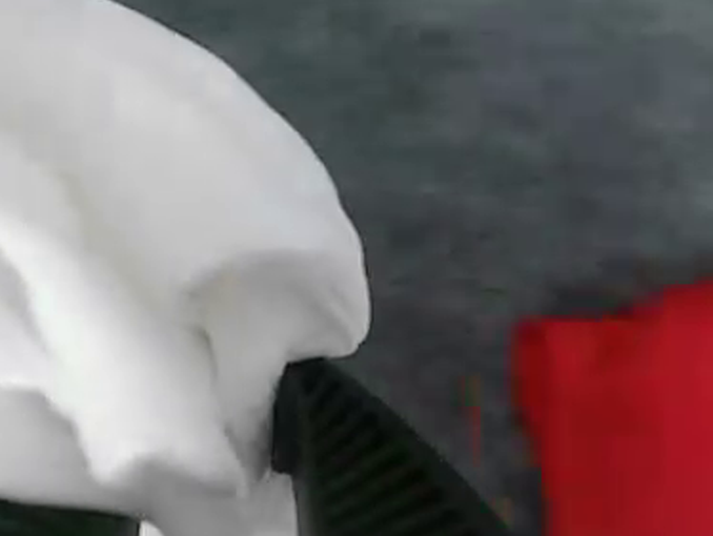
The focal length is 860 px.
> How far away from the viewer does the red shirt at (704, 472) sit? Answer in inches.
I'd say 8 inches.
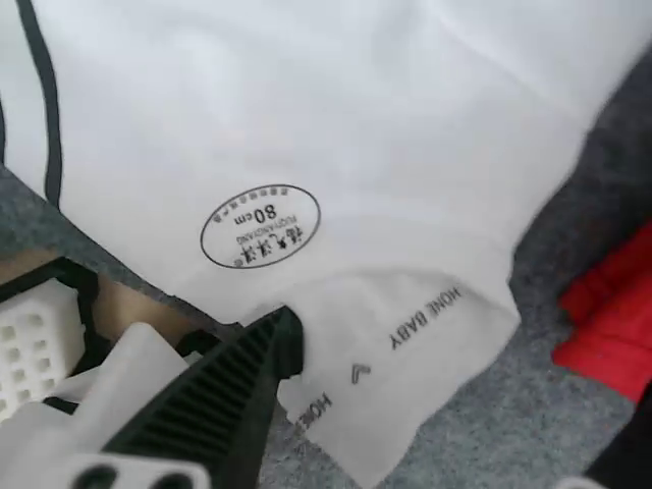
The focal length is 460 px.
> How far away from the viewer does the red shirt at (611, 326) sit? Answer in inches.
I'd say 6 inches.
